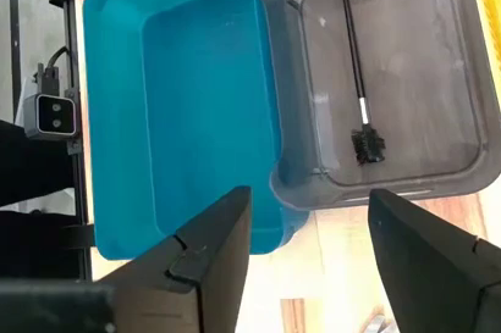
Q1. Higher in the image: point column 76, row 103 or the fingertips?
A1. Point column 76, row 103.

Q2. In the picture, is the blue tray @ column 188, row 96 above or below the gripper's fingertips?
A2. Above.

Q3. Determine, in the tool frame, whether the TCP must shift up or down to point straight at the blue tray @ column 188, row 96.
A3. Down.

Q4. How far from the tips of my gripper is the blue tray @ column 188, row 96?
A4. 31.1 cm.

